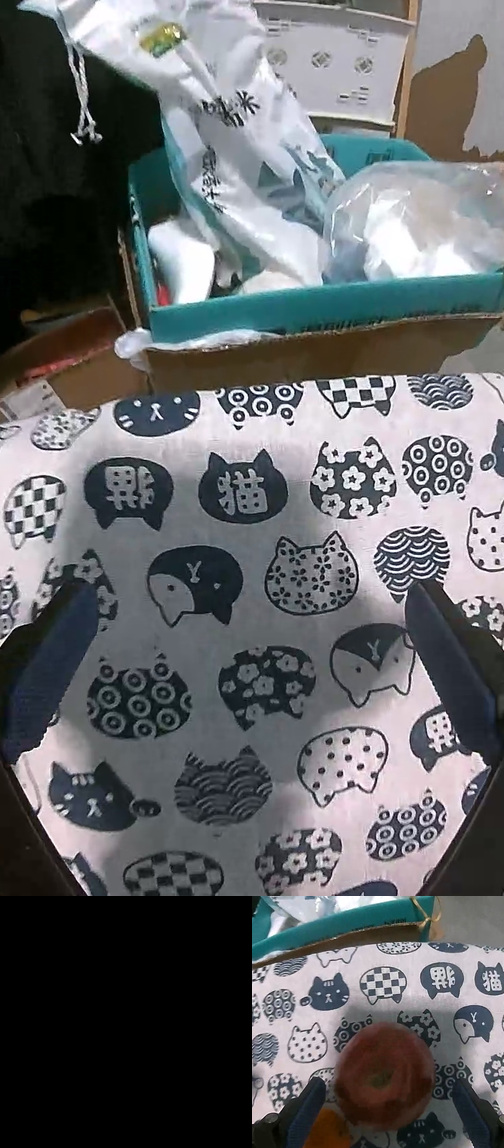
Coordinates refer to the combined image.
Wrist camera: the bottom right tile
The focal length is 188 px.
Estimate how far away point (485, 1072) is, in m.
0.14
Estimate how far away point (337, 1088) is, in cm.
10.3
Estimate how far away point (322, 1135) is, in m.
0.11
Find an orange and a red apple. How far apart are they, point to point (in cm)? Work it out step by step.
Orange: at (324, 1139), depth ≈ 10.5 cm
Red apple: at (385, 1078), depth ≈ 9.6 cm
Offset in the image plane ≈ 6.3 cm
Depth offset = 10.5 − 9.6 = 0.9 cm
Distance = √(offset in the image plane² + depth offset²) = √(6.3² + 0.9²) = 6.4 cm
